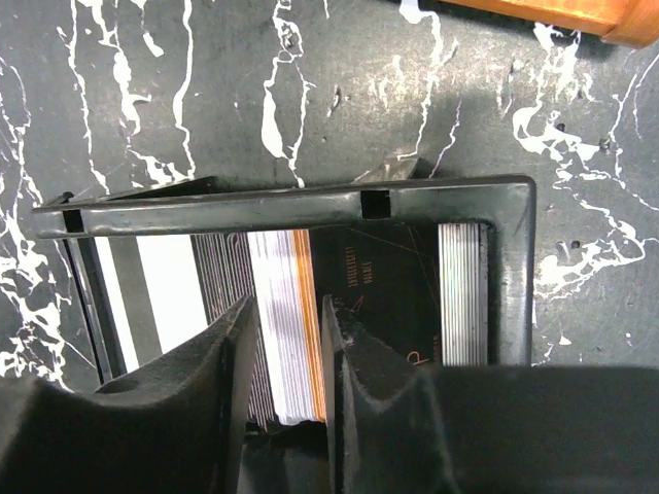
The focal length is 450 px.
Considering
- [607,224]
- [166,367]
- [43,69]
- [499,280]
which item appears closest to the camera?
[166,367]

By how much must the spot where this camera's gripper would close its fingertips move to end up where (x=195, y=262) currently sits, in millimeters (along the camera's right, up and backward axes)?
(-36, 13, -15)

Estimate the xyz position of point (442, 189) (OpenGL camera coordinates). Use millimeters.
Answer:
(29, 15, -116)

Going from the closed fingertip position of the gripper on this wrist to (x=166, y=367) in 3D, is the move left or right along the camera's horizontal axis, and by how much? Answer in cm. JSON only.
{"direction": "left", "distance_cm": 1.7}

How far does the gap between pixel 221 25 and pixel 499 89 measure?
0.112m

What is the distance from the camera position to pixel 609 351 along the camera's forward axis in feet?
0.588

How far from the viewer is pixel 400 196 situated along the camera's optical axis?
4.60 inches

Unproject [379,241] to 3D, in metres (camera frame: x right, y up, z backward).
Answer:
(0.017, 0.002, -0.157)

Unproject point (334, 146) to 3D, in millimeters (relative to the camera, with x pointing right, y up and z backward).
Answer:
(2, 41, -183)

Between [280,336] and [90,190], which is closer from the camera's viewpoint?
[280,336]

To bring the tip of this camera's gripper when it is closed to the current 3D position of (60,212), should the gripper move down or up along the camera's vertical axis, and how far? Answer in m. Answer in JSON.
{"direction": "up", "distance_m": 0.030}

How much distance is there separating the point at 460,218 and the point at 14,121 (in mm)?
222

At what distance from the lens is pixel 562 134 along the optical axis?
16.3 cm

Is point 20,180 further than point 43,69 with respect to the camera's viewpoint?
Yes

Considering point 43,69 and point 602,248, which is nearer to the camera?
point 602,248

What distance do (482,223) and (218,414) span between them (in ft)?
0.273

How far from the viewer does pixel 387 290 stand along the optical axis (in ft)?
0.525

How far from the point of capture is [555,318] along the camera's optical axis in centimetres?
18.1

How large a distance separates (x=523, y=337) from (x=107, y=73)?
19.9 cm

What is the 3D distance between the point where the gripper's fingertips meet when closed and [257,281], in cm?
2.0

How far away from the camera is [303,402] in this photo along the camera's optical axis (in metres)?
0.176

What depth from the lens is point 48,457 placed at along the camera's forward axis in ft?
0.114

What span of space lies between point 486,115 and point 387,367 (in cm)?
12.0

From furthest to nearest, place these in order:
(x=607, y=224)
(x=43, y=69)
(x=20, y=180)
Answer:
1. (x=20, y=180)
2. (x=43, y=69)
3. (x=607, y=224)

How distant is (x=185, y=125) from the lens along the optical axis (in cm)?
19.5

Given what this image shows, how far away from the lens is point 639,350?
0.177 metres

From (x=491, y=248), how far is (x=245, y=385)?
0.074m
